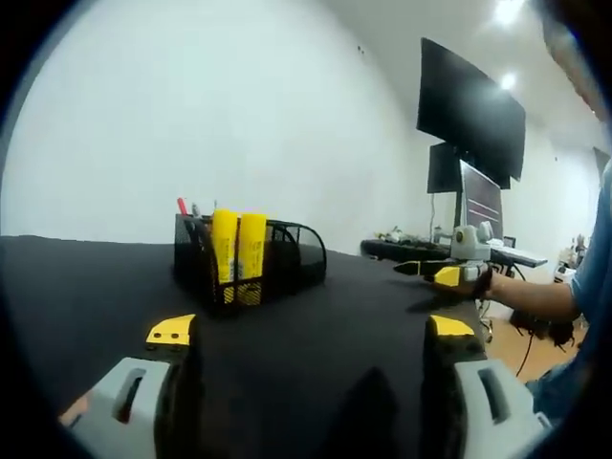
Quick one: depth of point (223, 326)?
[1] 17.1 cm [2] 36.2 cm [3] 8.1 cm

1

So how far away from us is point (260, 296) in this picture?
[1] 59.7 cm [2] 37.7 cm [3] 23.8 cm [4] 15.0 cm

3

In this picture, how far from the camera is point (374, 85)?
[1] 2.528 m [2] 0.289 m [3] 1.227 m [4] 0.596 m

3

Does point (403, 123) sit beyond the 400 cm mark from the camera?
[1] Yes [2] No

2

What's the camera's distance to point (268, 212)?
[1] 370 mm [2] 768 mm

2

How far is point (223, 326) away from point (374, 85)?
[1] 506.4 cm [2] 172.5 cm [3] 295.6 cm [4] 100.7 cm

2

